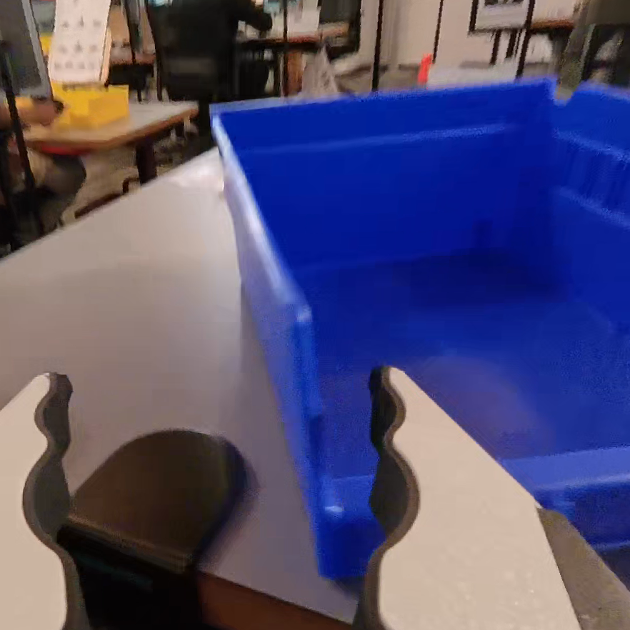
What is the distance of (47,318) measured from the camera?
1.160 ft

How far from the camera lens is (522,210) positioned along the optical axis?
413mm

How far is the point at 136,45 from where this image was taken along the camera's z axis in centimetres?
444.3

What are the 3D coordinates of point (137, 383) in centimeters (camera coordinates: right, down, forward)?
(-9.4, 3.7, 28.8)

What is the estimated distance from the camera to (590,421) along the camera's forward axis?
0.264 m

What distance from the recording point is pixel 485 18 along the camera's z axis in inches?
114.41

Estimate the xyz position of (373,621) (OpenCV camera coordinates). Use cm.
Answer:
(0.7, 3.9, 6.8)

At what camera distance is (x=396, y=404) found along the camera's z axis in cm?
12.0

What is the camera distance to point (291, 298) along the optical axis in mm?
154

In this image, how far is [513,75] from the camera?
6.788ft
